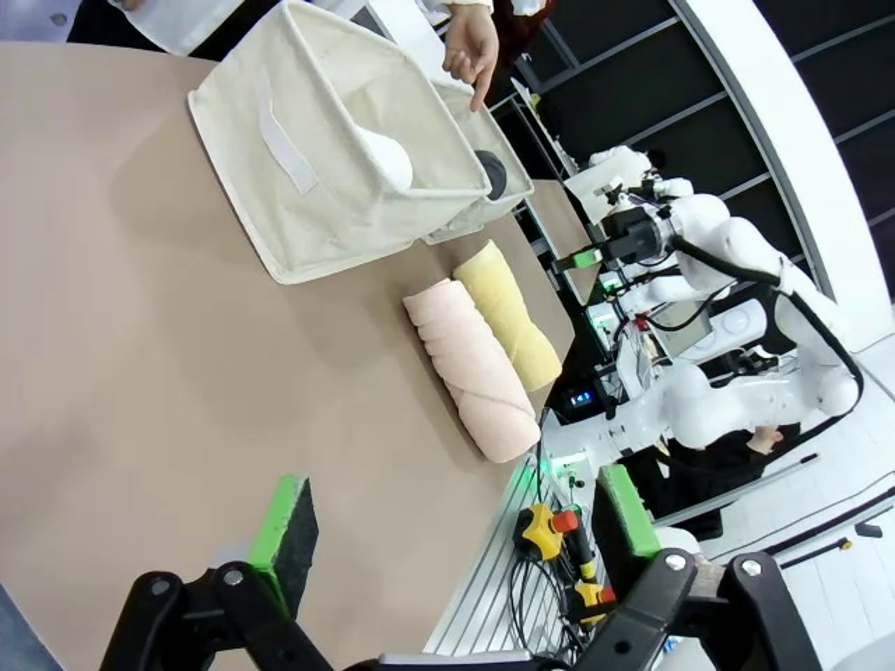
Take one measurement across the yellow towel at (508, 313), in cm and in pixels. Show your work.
Physical size ≈ 20.9 cm
Endpoints: (473, 258), (551, 381)
Size in pixels = √((551 − 473)² + (381 − 258)²) = 146 px
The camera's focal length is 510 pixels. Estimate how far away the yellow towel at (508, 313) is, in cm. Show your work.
Depth = focal length × physical size / size in pixels = 510 × 20.9 / 146 = 73.0 cm
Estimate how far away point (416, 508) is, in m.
0.44
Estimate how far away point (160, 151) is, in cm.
34.7
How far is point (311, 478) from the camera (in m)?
0.35
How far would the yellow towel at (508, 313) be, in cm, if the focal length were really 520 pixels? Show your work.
Depth = focal length × physical size / size in pixels = 520 × 20.9 / 146 = 74.4 cm
